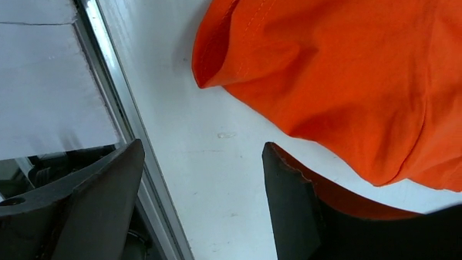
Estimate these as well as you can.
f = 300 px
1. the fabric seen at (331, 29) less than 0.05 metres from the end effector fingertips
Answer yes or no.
No
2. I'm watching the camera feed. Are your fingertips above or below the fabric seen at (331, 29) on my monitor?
Below
